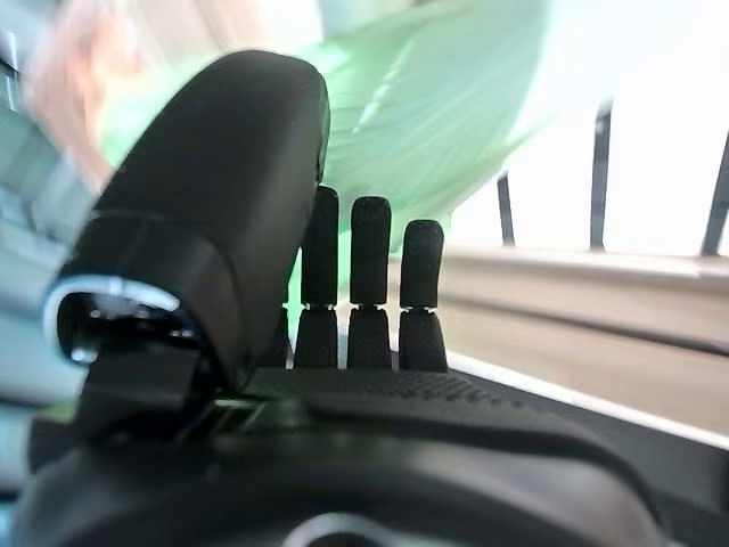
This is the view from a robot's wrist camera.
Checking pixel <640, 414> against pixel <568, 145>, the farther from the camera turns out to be pixel <568, 145>.
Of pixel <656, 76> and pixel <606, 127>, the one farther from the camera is pixel <606, 127>.
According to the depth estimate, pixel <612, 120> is 26cm from the camera.
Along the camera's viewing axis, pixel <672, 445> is 24cm out.
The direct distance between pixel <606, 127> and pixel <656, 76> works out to 4cm.
